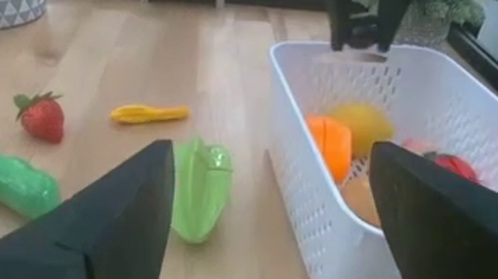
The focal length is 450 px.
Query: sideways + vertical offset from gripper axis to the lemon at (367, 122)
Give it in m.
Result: 0.102 m to the right, 0.088 m down
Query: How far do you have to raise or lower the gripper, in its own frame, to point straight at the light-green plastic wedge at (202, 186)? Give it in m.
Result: 0.101 m down
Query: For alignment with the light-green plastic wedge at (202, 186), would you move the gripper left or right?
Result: left
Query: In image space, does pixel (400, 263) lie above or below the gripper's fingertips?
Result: below
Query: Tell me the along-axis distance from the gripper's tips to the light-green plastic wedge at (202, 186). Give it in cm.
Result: about 15.3 cm
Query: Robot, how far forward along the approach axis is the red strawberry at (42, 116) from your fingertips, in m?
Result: about 0.224 m
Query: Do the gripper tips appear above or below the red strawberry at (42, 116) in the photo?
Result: below
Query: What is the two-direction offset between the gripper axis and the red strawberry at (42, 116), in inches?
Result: 5.9 in to the left, 3.3 in down
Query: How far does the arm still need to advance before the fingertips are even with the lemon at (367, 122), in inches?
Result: about 8.8 in
